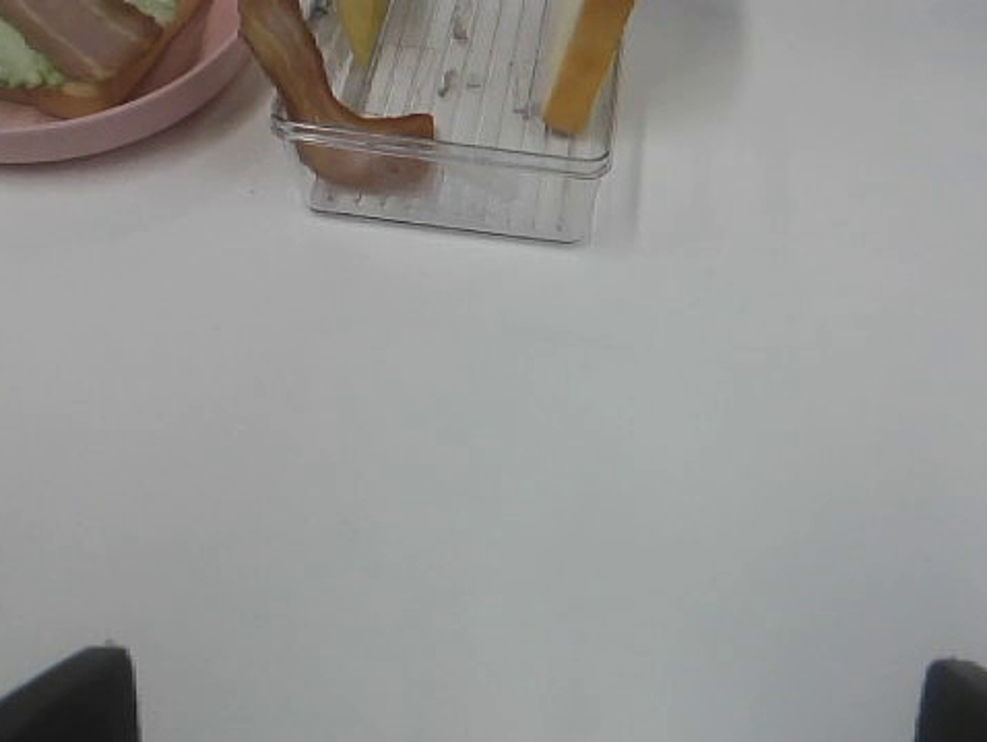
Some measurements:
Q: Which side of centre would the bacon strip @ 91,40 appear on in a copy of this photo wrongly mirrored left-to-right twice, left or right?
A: left
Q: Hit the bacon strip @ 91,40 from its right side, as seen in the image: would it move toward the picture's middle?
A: no
